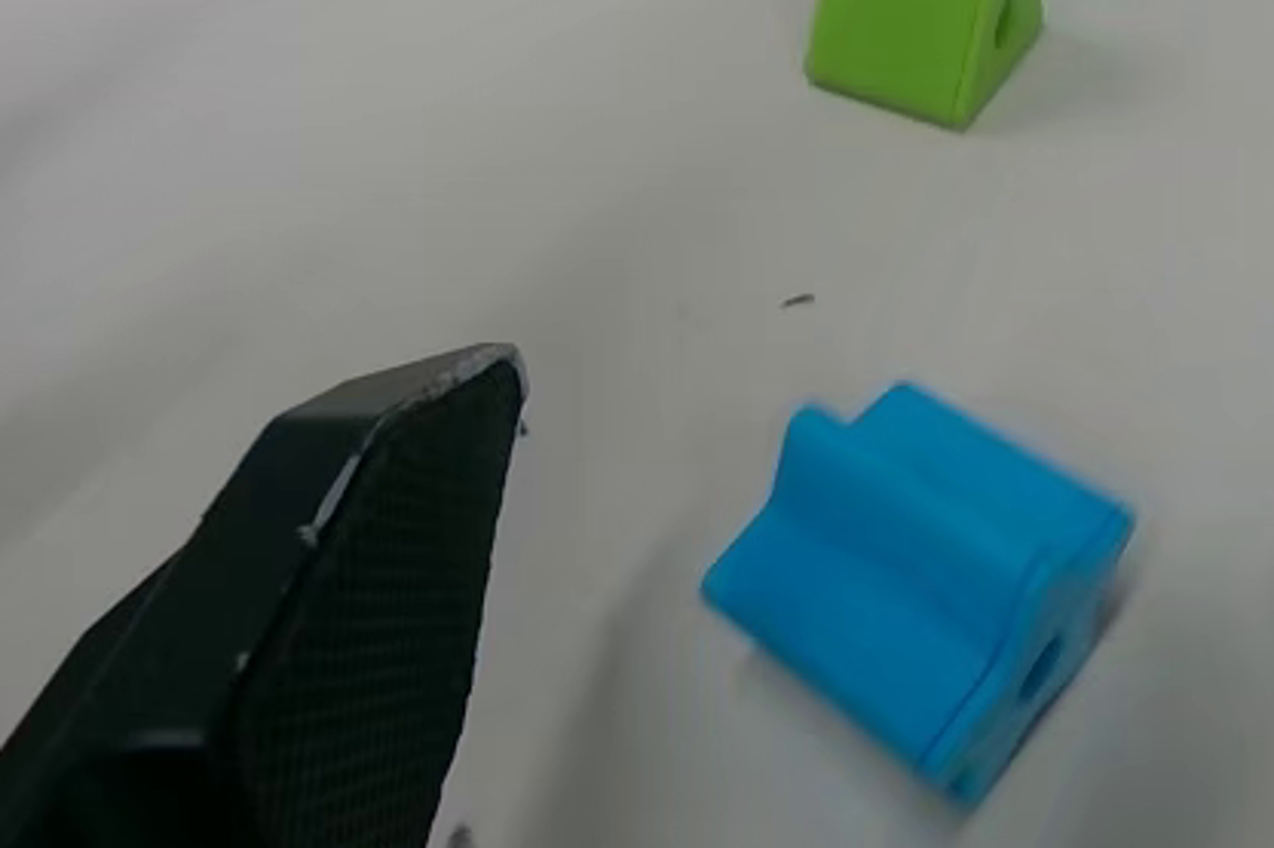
The small blue plastic block near column 920, row 570 less wide than 63 mm? Return JSON.
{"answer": true}

Could you figure out which of the light green block near column 926, row 16 and the small blue plastic block near column 920, row 570 is farther away? Return JSON.
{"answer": "light green block"}

